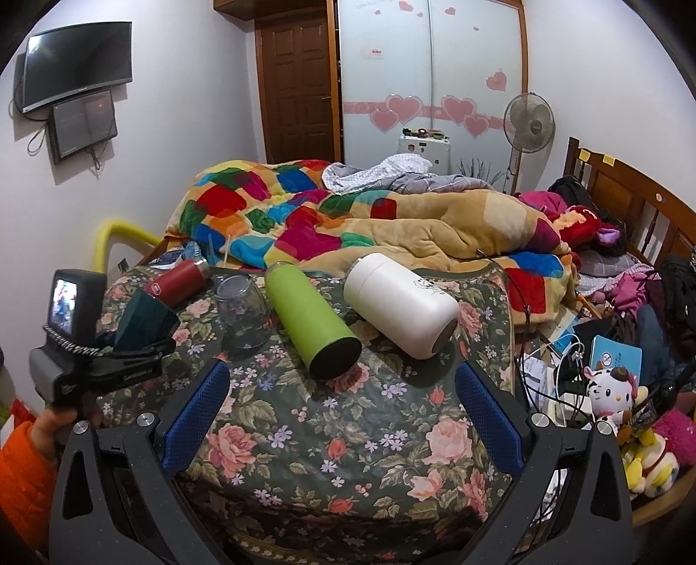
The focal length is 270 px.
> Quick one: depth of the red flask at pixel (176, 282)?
15.5in
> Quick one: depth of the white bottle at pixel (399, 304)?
11.3in
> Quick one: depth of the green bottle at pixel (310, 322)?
11.5in
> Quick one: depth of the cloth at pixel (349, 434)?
9.8in
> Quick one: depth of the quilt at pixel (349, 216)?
32.1in
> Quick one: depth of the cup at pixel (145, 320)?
9.1in
